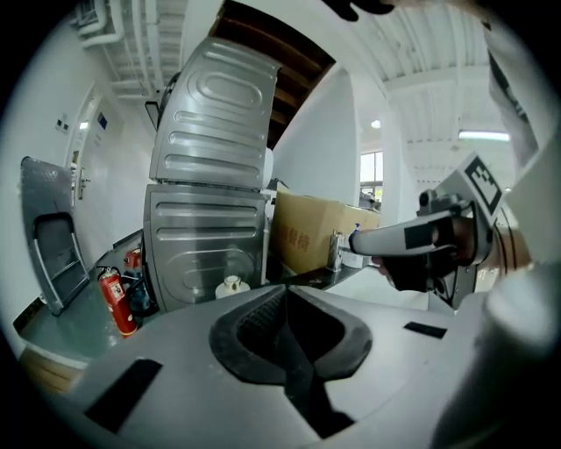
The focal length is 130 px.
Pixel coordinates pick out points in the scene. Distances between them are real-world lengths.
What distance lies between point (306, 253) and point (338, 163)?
92.9 cm

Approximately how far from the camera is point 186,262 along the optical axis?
0.450m

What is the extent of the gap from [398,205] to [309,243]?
4.806 feet

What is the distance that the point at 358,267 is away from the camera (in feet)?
1.736

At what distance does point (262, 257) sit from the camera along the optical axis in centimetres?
65.7

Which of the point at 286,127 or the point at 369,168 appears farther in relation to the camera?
the point at 369,168

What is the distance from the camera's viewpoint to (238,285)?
0.748 ft

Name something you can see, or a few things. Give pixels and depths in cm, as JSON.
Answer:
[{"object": "bottle", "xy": [232, 285], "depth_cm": 22.1}]

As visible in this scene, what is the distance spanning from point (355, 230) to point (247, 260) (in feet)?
1.721

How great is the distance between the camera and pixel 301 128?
4.841ft

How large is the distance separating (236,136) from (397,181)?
180.8cm

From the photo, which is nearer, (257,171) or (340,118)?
(257,171)

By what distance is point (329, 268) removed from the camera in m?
0.518

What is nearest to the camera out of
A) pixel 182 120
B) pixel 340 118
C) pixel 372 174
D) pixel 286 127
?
pixel 182 120

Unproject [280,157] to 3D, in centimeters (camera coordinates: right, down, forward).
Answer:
(-4.5, -96.5, 182.1)

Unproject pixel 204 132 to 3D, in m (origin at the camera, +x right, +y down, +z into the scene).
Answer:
(-0.306, -0.353, 0.412)

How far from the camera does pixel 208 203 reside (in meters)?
0.475

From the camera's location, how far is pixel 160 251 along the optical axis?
38.9 centimetres
